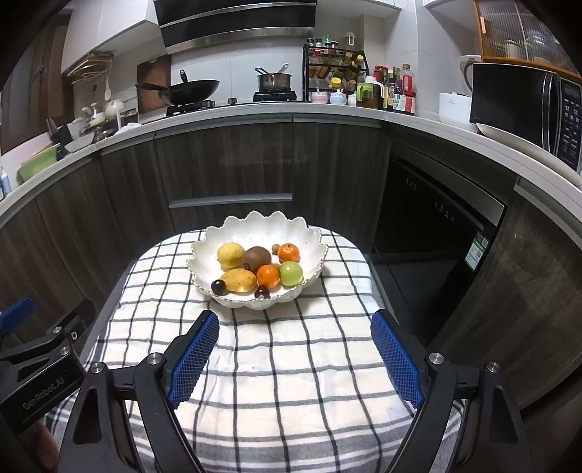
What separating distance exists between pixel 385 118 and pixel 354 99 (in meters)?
0.293

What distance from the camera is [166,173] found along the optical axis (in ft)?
2.758

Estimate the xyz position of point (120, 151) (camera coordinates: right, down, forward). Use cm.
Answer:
(-80.7, -45.9, 73.1)

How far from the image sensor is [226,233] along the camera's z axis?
0.532 meters

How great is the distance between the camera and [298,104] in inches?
27.70

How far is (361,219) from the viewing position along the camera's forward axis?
103.6 centimetres

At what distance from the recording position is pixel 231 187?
3.005ft

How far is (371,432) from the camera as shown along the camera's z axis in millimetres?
218

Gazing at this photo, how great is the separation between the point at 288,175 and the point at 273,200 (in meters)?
0.132

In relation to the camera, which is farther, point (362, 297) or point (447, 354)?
point (447, 354)

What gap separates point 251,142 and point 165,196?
18.94 inches

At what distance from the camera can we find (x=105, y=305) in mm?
835

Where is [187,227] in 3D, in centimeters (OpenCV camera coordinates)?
(-52.5, -11.5, 101.5)

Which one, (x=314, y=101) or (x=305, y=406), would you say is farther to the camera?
(x=314, y=101)

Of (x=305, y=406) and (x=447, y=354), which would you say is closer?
(x=305, y=406)

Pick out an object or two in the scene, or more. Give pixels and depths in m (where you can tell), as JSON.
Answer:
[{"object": "microwave", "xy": [523, 105]}, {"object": "white scalloped bowl", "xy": [262, 226], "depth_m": 0.560}, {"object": "checked cloth", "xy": [291, 364], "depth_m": 0.318}]

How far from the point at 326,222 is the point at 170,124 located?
2.707ft

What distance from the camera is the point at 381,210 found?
960mm
